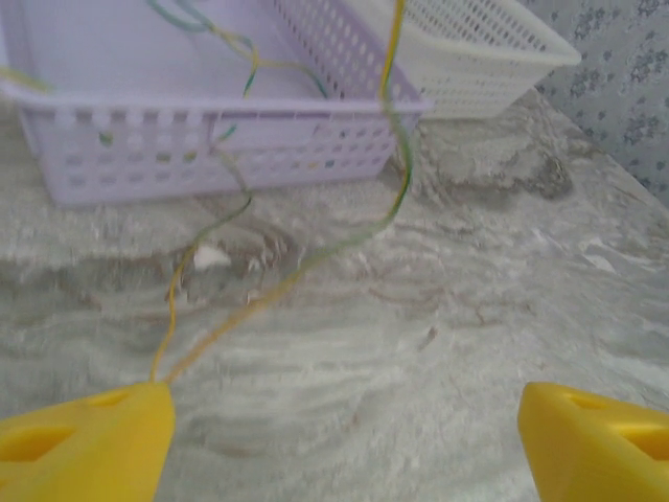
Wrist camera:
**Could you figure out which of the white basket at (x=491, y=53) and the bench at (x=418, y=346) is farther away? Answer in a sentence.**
The white basket, it's more distant.

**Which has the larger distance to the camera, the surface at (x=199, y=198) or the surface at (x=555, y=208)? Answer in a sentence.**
My answer is the surface at (x=555, y=208).

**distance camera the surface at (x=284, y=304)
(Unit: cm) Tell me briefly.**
About 24.8 cm from the camera.

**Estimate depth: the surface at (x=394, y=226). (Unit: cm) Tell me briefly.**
32.6 cm or so.

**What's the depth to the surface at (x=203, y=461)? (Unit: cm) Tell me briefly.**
Close to 18.3 cm.

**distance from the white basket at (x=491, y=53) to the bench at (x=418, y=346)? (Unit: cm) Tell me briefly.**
Roughly 25.4 cm.

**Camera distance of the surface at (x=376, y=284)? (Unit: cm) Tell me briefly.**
28.2 cm or so.

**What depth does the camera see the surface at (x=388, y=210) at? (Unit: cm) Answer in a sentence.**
The surface at (x=388, y=210) sits about 33.6 cm away.

